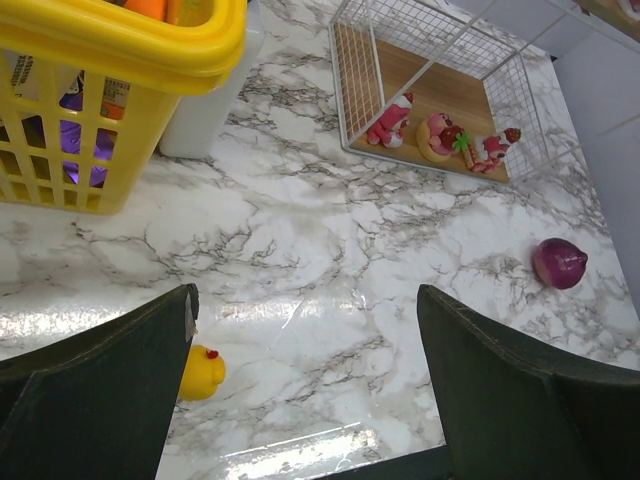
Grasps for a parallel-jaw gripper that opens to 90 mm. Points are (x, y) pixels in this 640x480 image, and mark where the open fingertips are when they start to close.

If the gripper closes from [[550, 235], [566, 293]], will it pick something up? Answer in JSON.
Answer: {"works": true}

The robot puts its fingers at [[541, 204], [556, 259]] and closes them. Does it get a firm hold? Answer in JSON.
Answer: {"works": false, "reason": "finger_hits_object"}

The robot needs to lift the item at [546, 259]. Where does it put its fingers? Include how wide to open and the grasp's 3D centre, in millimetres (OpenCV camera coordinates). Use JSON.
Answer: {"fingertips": [[550, 235], [564, 292]], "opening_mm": 86, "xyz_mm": [341, 27, 565]}

